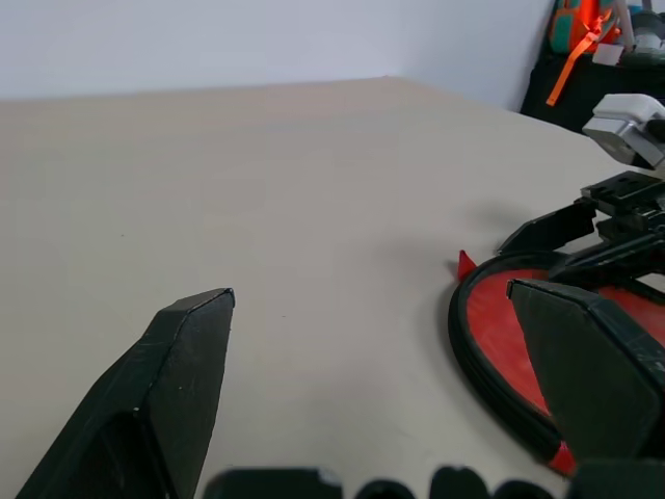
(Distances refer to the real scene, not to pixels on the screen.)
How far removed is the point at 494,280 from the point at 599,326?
0.658 ft

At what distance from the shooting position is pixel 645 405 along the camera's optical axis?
0.199ft

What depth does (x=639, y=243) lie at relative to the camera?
0.770ft

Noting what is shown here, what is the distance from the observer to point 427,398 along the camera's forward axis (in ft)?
0.663

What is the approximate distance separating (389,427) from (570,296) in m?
0.129

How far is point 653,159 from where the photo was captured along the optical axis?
0.236 metres

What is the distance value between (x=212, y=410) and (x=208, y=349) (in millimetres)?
13

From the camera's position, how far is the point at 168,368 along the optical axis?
0.066 m

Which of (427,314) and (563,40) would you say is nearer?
(427,314)

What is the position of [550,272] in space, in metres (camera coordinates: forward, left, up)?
(0.276, -0.147, -0.012)

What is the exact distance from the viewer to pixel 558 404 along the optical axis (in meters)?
0.083

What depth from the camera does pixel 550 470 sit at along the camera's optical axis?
0.175 meters

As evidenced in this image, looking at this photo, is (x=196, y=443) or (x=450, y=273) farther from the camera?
(x=450, y=273)

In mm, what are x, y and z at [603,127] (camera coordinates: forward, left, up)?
(246, -165, 79)

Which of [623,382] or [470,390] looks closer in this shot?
[623,382]

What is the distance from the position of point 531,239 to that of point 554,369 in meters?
0.237

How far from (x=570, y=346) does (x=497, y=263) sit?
200 millimetres

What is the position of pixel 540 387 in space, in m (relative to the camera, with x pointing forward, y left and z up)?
(0.092, -0.047, -0.030)

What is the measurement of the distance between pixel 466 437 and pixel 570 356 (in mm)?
125

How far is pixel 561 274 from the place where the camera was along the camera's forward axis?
26.2 cm

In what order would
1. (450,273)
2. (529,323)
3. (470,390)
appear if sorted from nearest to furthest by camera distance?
(529,323) → (470,390) → (450,273)

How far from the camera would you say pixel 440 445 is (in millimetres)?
182

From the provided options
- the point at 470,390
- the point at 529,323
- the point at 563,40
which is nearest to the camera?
the point at 529,323
